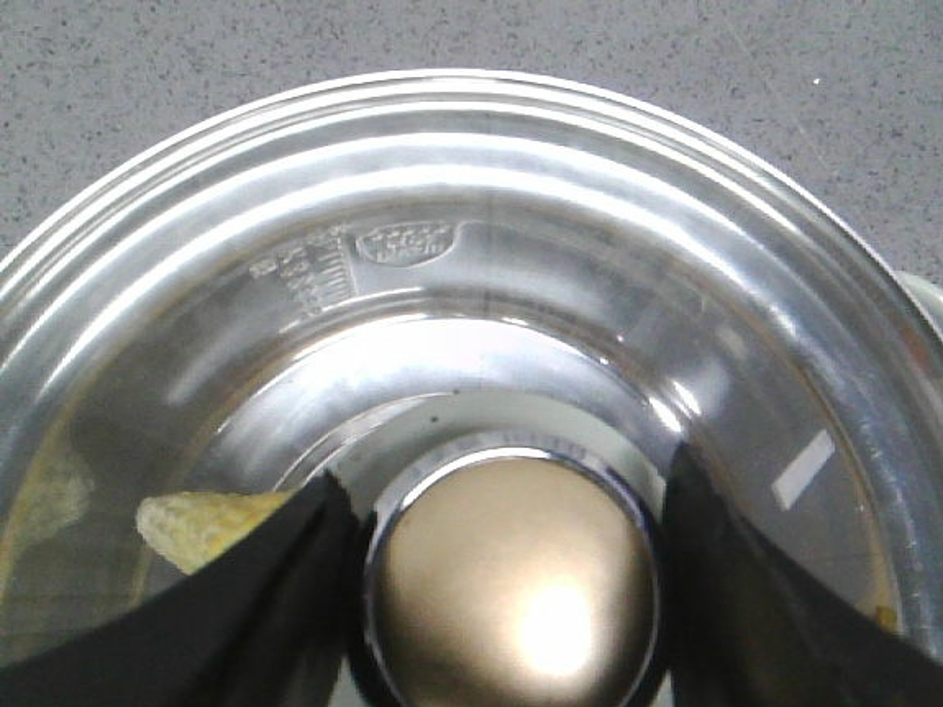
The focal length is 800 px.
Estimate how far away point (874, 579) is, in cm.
19.9
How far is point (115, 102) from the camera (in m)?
0.339
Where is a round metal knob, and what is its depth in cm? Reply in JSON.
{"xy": [510, 599], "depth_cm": 10.4}
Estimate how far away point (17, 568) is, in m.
0.179
